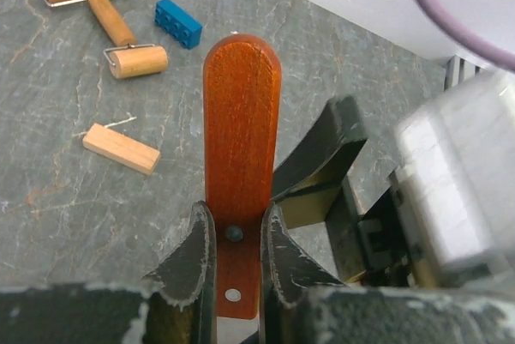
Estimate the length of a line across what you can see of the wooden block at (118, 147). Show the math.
Physical size ~ 7.6 cm
Opposite edges: (87, 134), (156, 164)
Size in pixels = sqrt((156 - 87)**2 + (164 - 134)**2) = 75 px
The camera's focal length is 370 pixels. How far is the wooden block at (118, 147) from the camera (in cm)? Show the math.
Depth = focal length * physical size / size in pixels = 370 * 7.6 / 75 = 37.5 cm
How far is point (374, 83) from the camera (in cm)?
54.4
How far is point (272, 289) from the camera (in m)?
0.07
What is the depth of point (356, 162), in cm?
46.3
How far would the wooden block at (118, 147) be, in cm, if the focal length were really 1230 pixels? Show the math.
Depth = focal length * physical size / size in pixels = 1230 * 7.6 / 75 = 124.6 cm
